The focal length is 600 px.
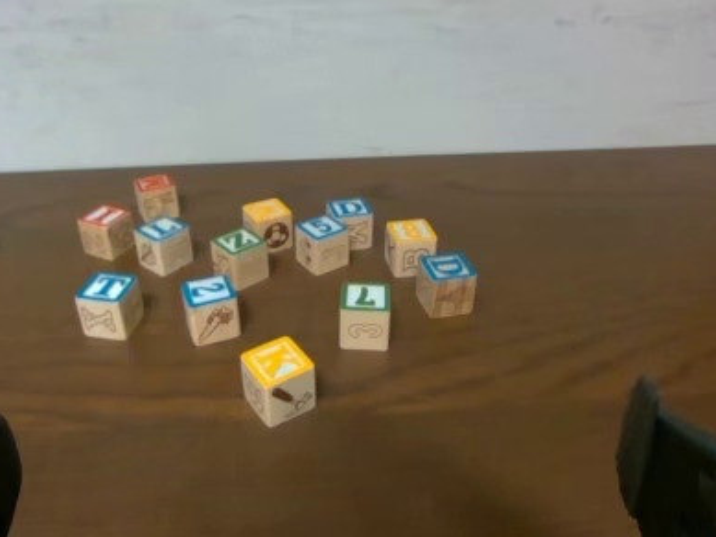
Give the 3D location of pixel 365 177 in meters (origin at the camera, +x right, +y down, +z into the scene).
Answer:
(0.006, -0.089, 0.582)

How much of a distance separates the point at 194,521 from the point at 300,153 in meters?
0.420

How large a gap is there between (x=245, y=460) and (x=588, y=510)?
0.160 metres

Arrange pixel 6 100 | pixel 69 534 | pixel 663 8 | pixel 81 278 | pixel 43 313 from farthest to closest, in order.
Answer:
pixel 663 8
pixel 6 100
pixel 81 278
pixel 43 313
pixel 69 534

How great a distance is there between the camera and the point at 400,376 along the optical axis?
1.146ft

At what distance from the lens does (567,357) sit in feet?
1.205

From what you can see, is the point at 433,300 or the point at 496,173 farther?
the point at 496,173

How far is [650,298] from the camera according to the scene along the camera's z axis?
42.2 cm

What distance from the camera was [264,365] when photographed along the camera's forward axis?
308 millimetres

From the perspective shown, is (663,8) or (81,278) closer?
(81,278)

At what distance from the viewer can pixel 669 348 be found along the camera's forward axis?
1.242 ft

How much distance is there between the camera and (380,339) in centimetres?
36.3

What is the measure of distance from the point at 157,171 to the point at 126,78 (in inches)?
3.72

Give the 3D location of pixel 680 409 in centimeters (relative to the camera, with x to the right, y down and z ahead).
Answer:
(17.2, 7.5, 33.5)

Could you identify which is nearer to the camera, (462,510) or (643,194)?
(462,510)

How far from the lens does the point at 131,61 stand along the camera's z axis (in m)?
0.541

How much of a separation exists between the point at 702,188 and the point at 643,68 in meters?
0.141

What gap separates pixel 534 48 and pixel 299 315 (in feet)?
1.256

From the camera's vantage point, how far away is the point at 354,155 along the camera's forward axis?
0.624 m

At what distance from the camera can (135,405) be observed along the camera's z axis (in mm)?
322

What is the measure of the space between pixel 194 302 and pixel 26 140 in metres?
0.346

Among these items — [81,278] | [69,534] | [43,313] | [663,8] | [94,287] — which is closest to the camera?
[69,534]

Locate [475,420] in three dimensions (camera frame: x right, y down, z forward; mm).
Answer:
(61, 80, 323)
